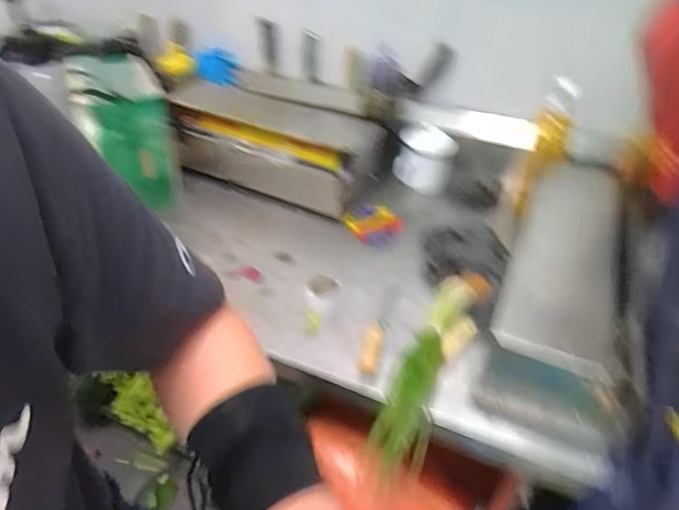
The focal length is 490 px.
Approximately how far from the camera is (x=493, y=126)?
1063 millimetres

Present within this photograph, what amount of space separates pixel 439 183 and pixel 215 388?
2.671ft

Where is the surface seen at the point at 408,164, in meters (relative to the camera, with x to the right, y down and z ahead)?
(0.148, -0.194, 1.058)

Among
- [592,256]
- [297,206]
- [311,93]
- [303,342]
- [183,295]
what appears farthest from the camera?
[311,93]

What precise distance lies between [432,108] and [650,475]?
79.4cm

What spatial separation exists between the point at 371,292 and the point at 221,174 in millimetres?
461

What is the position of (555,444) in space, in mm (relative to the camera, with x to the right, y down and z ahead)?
(287, 252, 656)

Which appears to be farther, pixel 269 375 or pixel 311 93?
pixel 311 93

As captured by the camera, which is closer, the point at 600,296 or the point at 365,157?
the point at 600,296

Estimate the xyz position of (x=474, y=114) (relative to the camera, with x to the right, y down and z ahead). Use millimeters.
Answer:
(290, -302, 1062)

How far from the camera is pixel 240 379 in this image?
0.358 m

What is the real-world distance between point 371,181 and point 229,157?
309 mm

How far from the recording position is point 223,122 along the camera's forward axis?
1066 millimetres

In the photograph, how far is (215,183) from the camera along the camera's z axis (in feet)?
3.618

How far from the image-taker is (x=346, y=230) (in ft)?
3.298

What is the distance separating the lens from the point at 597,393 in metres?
0.663

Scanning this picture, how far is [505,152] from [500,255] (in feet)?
1.108

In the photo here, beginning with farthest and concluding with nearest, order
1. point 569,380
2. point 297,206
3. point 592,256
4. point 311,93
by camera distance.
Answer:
point 311,93, point 297,206, point 592,256, point 569,380

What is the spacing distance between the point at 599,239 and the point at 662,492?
0.467 metres

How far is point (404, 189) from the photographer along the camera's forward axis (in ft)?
3.567

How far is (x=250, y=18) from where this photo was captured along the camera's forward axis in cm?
117.9

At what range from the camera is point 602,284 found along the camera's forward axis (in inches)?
34.37

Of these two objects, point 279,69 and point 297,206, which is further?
point 279,69
